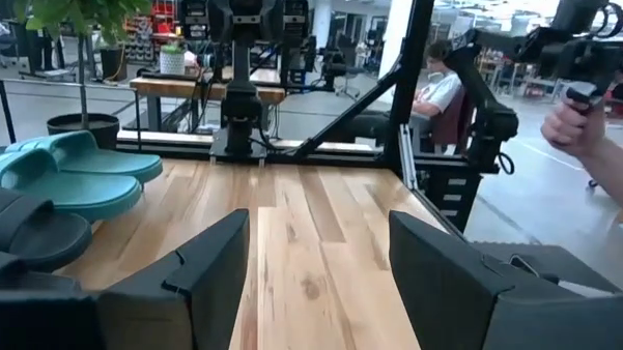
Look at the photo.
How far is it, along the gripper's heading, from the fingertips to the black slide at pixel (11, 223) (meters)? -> About 0.196 m along the axis.
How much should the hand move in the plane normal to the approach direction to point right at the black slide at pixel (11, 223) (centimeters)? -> Move 29.2 cm to the left and 10.9 cm down.
